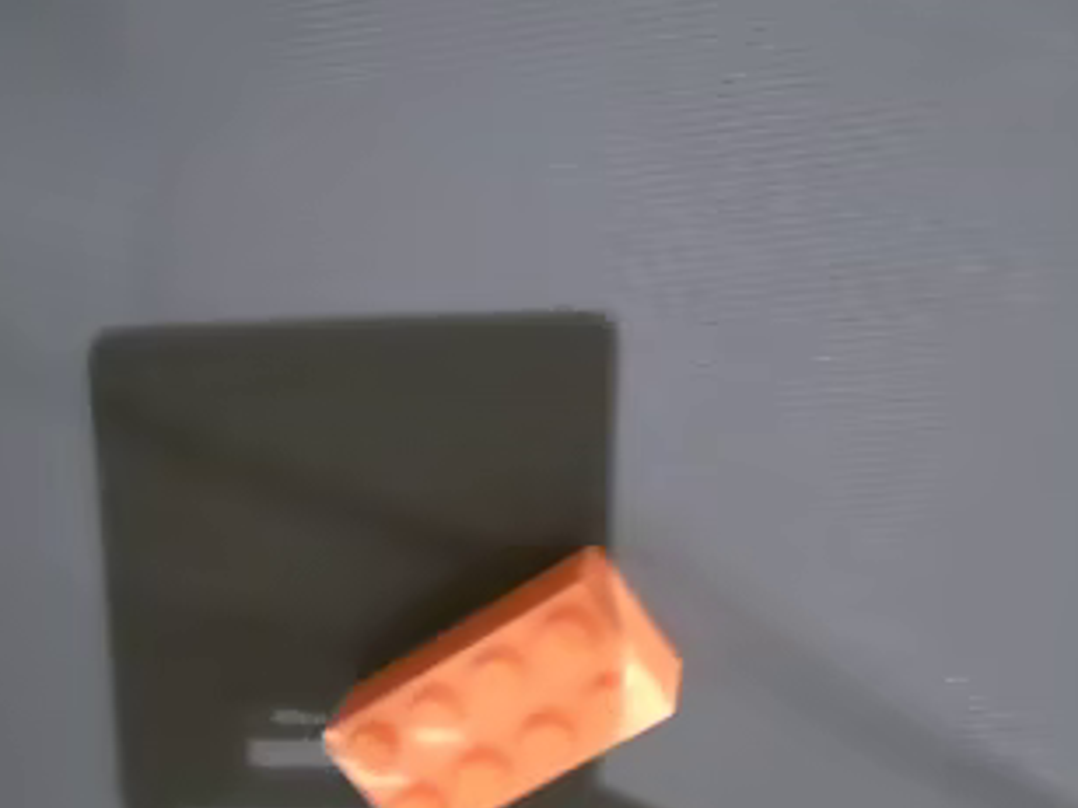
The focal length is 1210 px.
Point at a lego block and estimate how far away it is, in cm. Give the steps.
Location: (505, 694)
Edges: (357, 793), (651, 617)
Apparent span = √((651 − 357)² + (793 − 617)²) = 343 px
Actual span ≈ 3.2 cm
Distance = focal length × actual span ÷ apparent span = 1210 × 3.2 ÷ 343 = 11.3 cm
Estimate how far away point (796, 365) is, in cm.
10.5
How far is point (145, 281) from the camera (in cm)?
11.5
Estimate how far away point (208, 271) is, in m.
0.114
